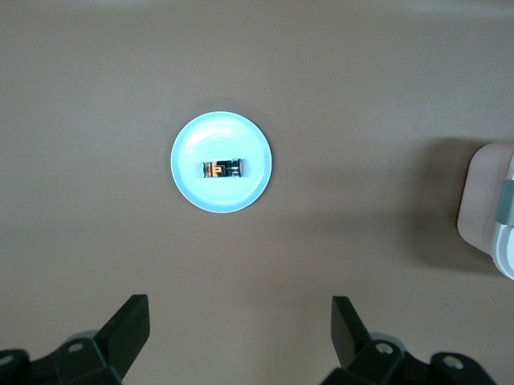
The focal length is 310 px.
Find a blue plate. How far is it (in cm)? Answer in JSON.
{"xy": [248, 188], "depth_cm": 59.0}
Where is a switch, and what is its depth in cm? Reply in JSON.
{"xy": [222, 169], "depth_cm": 55.0}
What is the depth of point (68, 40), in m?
0.559
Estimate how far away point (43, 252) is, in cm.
62.0
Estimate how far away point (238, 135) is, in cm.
57.6
